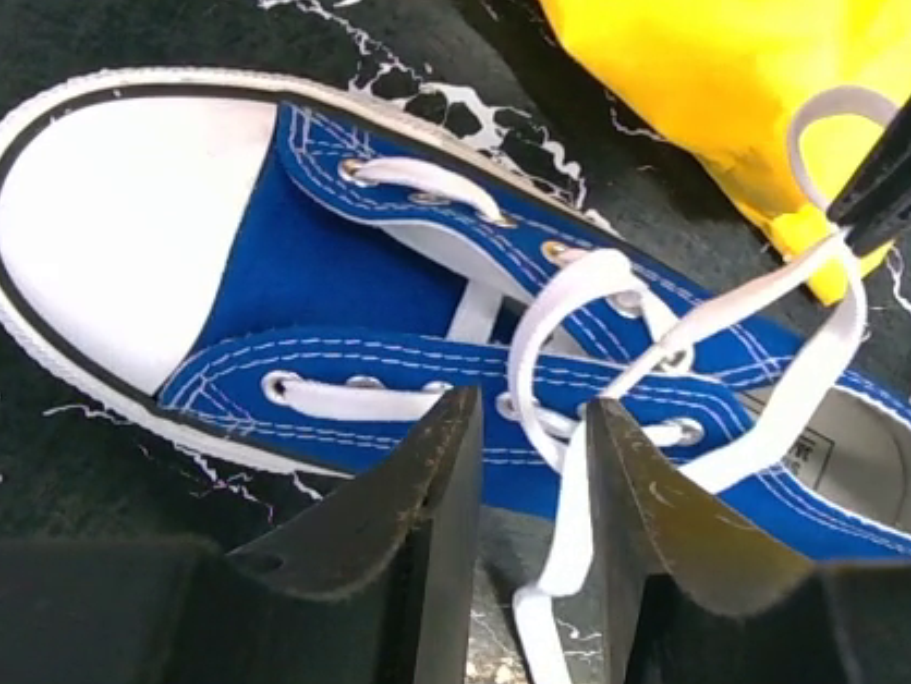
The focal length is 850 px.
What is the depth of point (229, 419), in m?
0.182
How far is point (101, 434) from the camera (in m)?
0.206
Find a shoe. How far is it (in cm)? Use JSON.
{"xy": [264, 264], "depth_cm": 17.7}
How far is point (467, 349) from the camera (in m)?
0.175
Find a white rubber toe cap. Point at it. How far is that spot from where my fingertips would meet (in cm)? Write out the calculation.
Where the fingertips would meet: at (539, 416), depth ≈ 14.9 cm
White rubber toe cap: at (123, 201), depth ≈ 17.3 cm
Forward = object depth - fingertip depth = 17.3 - 14.9 = 2.4 cm
Right of the fingertips ≈ -8.6 cm
Down from the fingertips ≈ -4.1 cm
Total distance = sqrt(forward^2 + right^2 + down^2) = sqrt(2.4^2 + (-8.6)^2 + (-4.1)^2) = 9.8 cm
